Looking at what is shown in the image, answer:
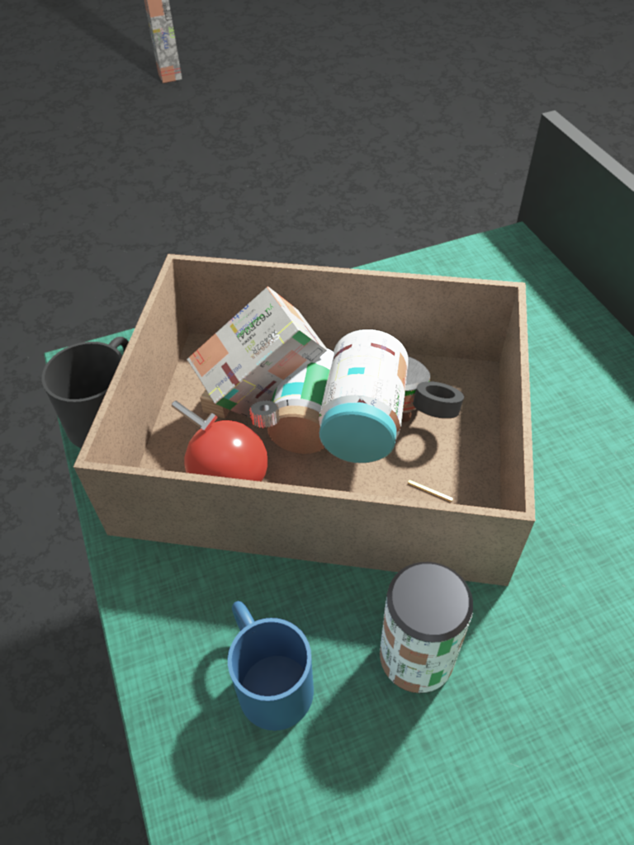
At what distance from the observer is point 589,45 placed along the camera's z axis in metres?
2.871

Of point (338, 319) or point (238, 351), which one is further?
point (338, 319)

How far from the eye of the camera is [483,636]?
0.653 m

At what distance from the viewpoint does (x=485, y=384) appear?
840 mm

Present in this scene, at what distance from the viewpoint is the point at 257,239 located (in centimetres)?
213.2

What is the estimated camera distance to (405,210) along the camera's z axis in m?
2.208

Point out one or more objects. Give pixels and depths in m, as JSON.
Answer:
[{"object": "can", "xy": [424, 625], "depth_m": 0.533}]

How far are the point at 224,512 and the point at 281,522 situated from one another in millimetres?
54

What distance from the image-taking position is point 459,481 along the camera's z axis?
2.478 feet

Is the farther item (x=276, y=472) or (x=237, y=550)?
(x=276, y=472)

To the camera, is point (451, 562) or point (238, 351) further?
point (238, 351)

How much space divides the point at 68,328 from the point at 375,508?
1.515m

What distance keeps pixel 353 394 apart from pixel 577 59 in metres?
2.744

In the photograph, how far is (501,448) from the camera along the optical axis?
770 millimetres

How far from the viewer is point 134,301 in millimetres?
1972

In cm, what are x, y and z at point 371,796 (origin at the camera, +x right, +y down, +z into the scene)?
(4.3, 29.9, 57.2)

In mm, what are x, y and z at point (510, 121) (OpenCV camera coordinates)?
(681, -1059, 2520)

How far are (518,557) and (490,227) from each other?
1697 mm
